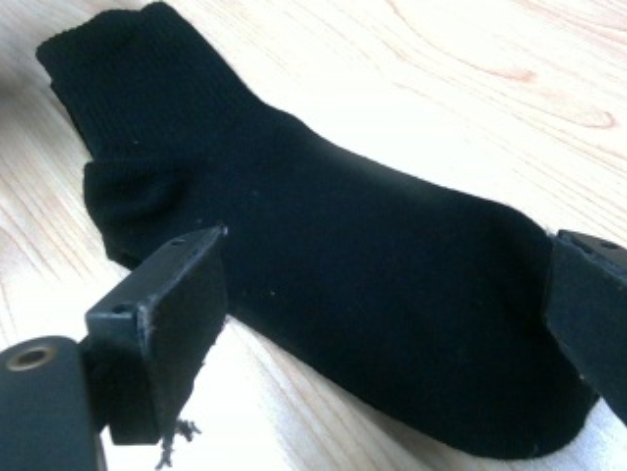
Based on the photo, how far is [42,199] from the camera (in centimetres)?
19.8

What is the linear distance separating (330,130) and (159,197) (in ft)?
0.26

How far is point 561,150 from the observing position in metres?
0.17

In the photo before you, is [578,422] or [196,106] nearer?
[578,422]

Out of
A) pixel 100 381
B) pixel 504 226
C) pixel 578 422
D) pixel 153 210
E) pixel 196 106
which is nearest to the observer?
pixel 100 381

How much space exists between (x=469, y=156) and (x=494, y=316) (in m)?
0.07

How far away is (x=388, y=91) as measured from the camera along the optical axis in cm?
20.0

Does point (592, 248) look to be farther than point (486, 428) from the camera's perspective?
No

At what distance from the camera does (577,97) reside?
18.2 centimetres

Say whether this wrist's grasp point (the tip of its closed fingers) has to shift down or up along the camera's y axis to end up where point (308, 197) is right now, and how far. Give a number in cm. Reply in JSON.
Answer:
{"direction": "up", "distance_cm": 2.1}

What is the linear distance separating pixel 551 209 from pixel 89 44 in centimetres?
23.1

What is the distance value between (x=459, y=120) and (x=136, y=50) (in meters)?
0.16

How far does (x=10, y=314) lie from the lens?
0.563 ft

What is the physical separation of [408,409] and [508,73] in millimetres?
158

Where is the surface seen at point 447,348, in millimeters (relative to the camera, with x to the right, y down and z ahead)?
(43, 36, 133)

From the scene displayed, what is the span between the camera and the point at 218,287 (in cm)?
9.7

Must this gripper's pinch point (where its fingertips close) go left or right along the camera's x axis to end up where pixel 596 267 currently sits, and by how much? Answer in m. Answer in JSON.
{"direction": "right", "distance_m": 0.037}

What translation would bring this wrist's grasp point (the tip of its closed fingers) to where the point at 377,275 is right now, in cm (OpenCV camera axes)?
(0.6, 0.8, 3.6)

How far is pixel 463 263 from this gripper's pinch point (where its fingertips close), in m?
0.05

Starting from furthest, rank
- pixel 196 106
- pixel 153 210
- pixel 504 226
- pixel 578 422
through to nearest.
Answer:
1. pixel 196 106
2. pixel 153 210
3. pixel 504 226
4. pixel 578 422

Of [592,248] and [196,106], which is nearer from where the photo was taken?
[592,248]

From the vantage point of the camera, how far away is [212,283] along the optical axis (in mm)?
93

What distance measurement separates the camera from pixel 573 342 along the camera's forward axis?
85 millimetres

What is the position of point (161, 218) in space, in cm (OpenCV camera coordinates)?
(-5.8, -0.6, 16.7)

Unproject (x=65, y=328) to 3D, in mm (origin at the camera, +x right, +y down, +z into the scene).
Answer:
(-92, 35, 165)

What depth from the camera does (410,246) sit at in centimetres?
15.0

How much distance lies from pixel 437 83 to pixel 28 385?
0.632 ft
